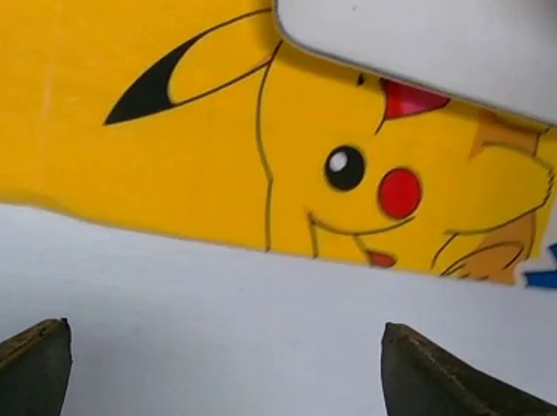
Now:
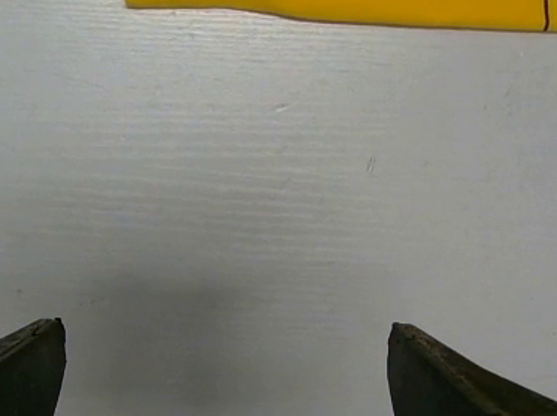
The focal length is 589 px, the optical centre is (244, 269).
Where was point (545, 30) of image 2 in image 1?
[267, 251]
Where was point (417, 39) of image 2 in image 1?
[176, 246]
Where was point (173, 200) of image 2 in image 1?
out of view
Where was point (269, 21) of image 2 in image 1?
[65, 220]
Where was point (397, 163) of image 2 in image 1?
[156, 332]
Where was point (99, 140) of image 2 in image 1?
out of view
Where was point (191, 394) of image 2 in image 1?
out of view
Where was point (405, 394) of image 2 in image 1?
on the gripper
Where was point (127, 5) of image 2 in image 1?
out of view
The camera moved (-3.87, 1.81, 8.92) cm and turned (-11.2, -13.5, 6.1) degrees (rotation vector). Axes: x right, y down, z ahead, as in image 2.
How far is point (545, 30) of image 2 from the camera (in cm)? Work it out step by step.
Same point in image 1: (267, 251)
Lens distortion: small
Without the rotation = (267, 251) rotated by (11.2, 13.5, -6.1) degrees = (404, 120)
Shift in x = 404 - 545 = -141 px
Pixels from centre = 404 - 244 = 160 px
Depth = (focal length * move right - pixels from centre * move ahead) / shift = (589 * (-3.87) - 160 * 8.92) / (-141) = (-2279.43 - 1427.2) / (-141) = -3706.63 / (-141) = 26.3 cm
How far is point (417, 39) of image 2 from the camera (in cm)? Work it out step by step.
Same point in image 1: (176, 246)
Lens distortion: small
Without the rotation = (176, 246) rotated by (11.2, 13.5, -6.1) degrees = (307, 128)
Shift in x = 307 - 417 = -110 px
Pixels from centre = 307 - 244 = 63 px
Depth = (focal length * move right - pixels from centre * move ahead) / shift = (589 * (-3.87) - 63 * 8.92) / (-110) = (-2279.43 - 561.96) / (-110) = -2841.39 / (-110) = 25.8 cm
